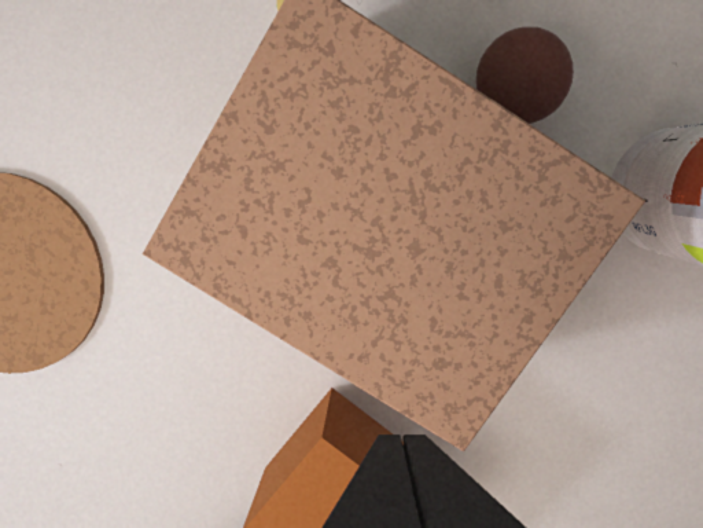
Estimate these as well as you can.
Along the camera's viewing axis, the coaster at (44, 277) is 278 millimetres out.
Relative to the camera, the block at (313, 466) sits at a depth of 234 millimetres.
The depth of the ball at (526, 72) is 219 millimetres.
